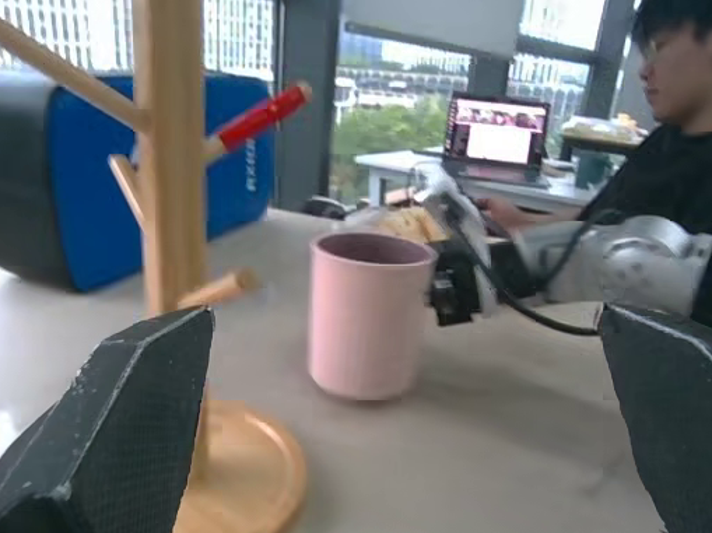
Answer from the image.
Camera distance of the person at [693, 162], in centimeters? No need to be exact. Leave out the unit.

84

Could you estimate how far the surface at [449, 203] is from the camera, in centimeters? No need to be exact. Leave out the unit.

40

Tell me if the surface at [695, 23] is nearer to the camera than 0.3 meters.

no

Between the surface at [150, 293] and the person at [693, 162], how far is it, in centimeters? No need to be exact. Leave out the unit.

88

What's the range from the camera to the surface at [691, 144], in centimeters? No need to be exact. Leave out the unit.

86

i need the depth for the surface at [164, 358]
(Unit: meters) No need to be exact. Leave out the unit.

0.08

